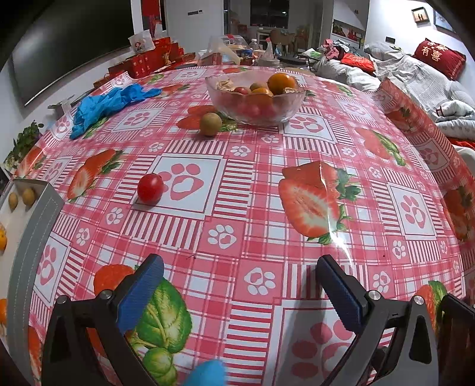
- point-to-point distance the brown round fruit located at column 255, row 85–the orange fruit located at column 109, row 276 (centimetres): 28.2
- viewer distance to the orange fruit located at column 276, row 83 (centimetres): 20.0
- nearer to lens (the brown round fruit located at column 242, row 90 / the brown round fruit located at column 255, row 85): brown round fruit located at column 242, row 90
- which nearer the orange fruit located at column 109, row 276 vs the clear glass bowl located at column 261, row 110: orange fruit
